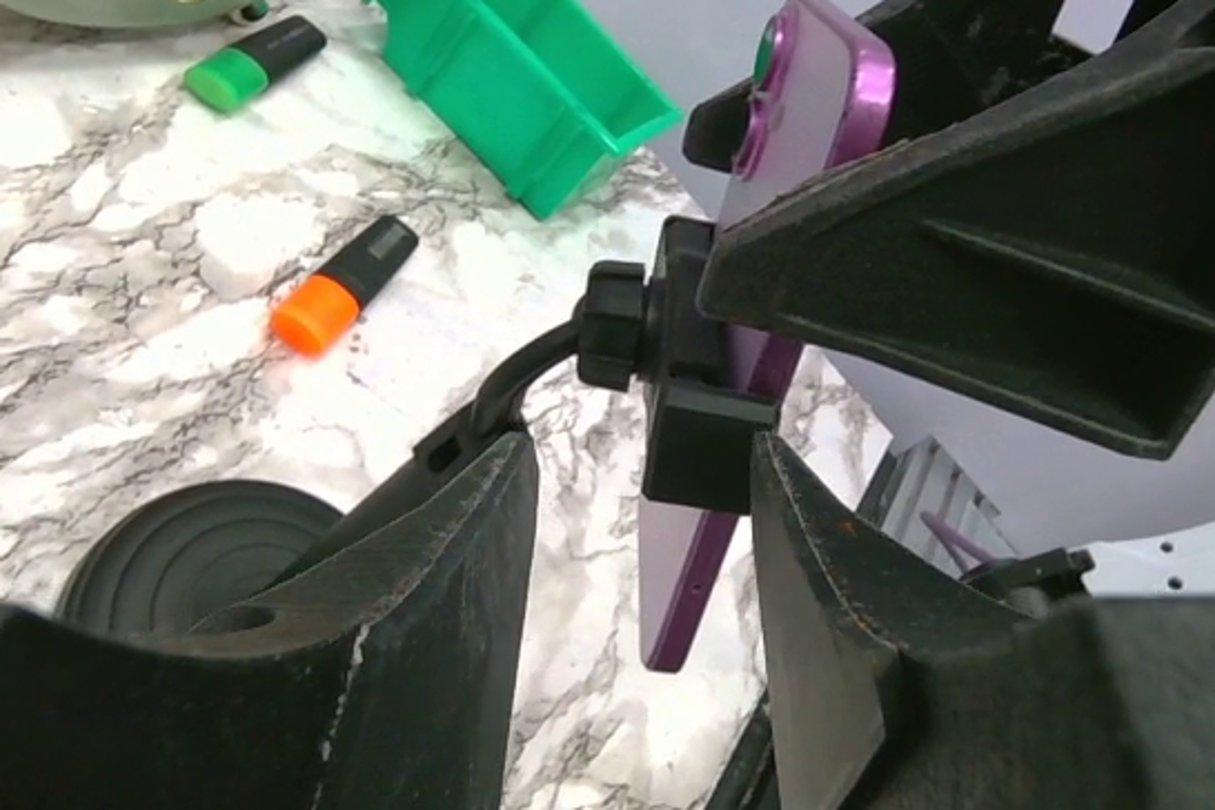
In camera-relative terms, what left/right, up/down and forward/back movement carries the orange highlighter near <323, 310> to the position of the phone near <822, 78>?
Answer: right: 18.2 cm / up: 3.0 cm / back: 23.3 cm
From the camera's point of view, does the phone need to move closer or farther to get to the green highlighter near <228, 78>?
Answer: farther
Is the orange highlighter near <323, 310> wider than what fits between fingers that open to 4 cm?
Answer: no
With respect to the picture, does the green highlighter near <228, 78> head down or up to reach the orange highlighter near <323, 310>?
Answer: down
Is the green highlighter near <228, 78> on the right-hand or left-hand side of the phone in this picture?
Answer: left
